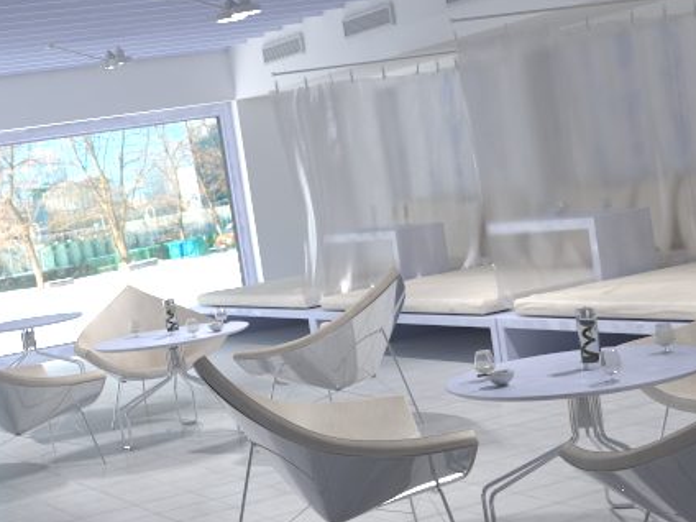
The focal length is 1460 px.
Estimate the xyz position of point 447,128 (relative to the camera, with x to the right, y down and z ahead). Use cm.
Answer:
(71, -96, 1079)

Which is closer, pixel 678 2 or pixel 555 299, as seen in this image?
pixel 555 299

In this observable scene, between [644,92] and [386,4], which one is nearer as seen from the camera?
[644,92]

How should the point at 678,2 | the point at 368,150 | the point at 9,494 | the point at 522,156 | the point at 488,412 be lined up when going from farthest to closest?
1. the point at 368,150
2. the point at 678,2
3. the point at 522,156
4. the point at 488,412
5. the point at 9,494

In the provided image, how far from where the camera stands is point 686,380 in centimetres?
539

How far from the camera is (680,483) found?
3501 mm

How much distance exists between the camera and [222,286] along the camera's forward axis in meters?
14.9

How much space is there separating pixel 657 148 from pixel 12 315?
7.16 meters

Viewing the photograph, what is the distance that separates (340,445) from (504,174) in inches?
173

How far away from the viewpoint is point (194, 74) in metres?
12.9

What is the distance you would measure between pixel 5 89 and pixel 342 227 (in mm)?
3485

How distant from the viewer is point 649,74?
8.85m

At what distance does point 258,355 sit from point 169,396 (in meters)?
2.36

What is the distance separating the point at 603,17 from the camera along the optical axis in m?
10.2

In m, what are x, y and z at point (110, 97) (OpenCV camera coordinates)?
(-2.05, -1.42, 12.46)

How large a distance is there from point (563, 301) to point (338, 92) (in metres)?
3.14

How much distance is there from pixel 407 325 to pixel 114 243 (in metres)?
4.72

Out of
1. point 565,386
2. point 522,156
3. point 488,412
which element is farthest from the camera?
point 522,156

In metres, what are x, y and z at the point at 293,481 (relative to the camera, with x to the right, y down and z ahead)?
(-0.17, 0.67, 4.41)

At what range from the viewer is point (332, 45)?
11415mm

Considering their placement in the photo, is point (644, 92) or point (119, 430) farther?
point (644, 92)

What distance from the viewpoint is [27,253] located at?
13.9 metres

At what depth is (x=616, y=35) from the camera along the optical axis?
8.74 m
